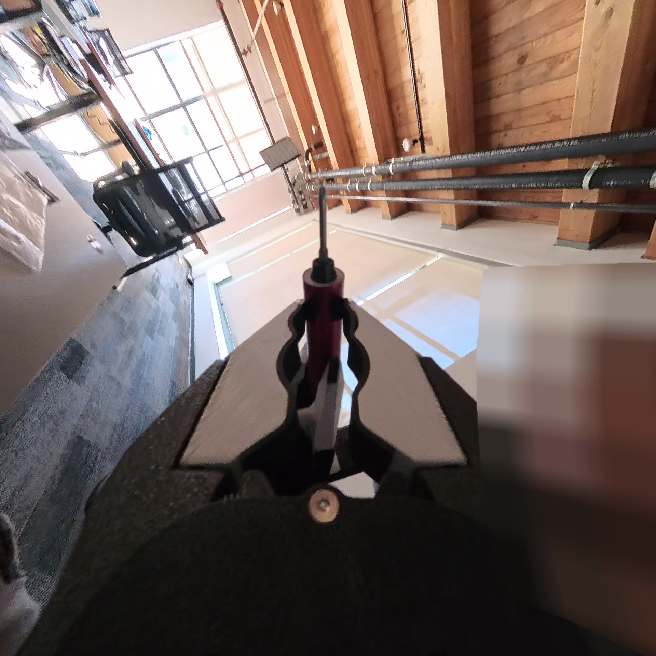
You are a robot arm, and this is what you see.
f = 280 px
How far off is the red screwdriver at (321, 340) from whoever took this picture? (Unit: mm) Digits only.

147

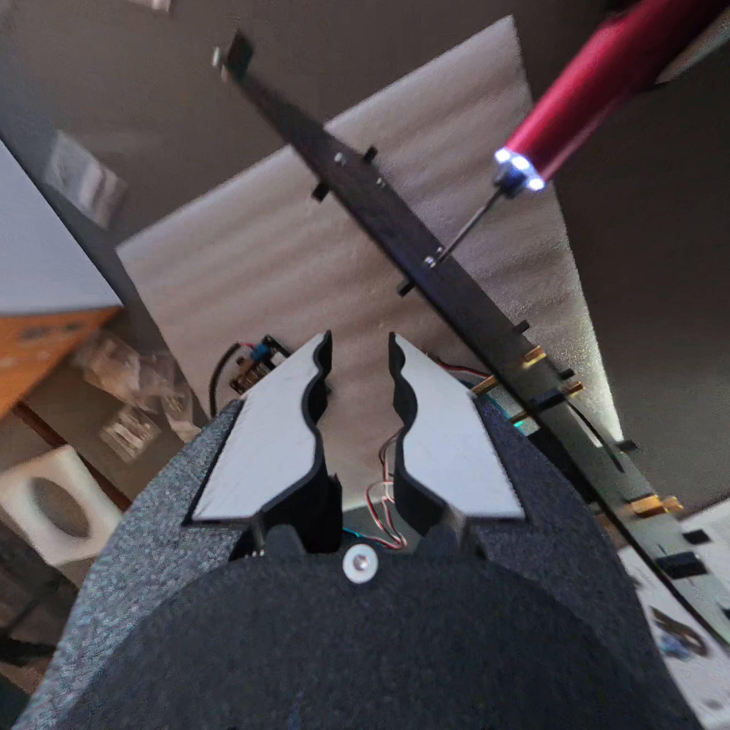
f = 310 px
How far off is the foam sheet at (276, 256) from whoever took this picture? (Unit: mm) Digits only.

230

